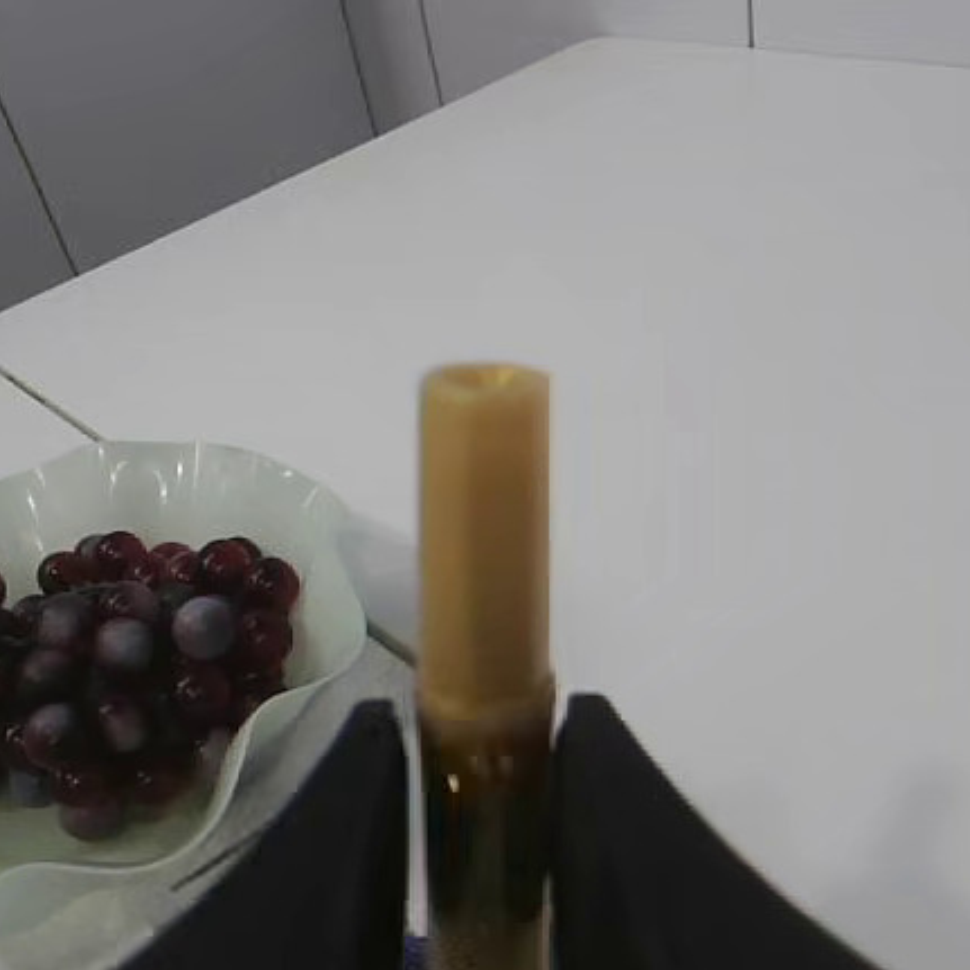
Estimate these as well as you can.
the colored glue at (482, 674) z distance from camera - 10.1 centimetres
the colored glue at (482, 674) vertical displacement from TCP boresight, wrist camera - up: 1.7 centimetres
